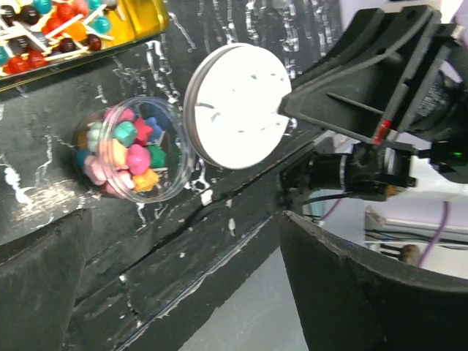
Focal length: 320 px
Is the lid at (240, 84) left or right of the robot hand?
right
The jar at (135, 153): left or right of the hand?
left
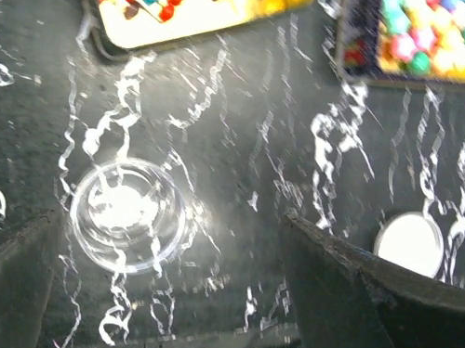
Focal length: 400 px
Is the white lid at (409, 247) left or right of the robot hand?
right
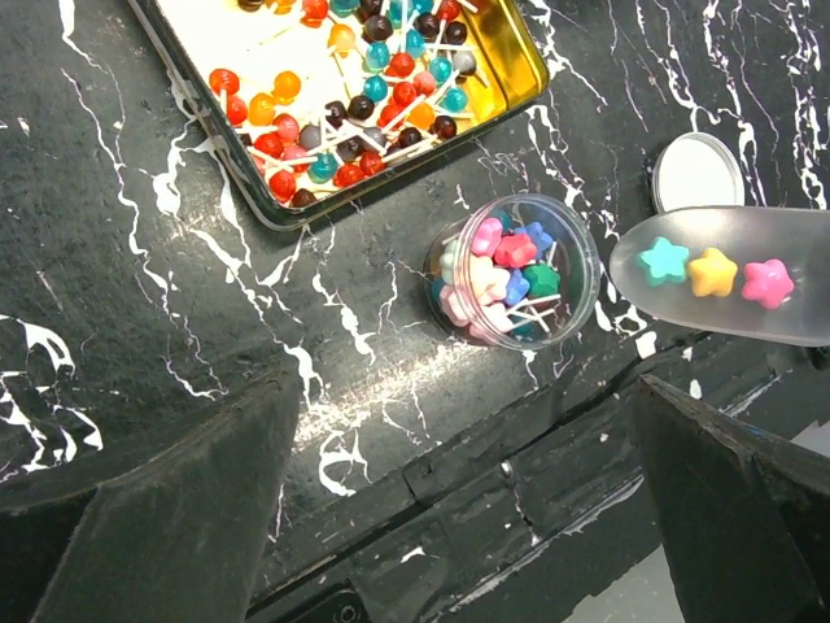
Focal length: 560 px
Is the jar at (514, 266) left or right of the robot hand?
right
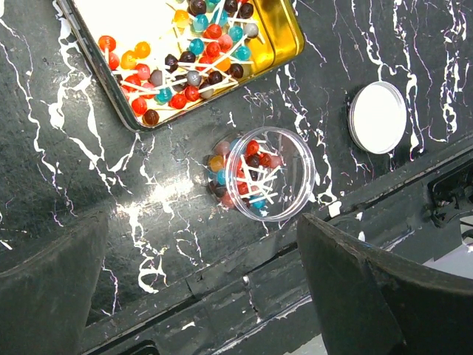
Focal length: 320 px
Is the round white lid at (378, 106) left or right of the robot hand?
right
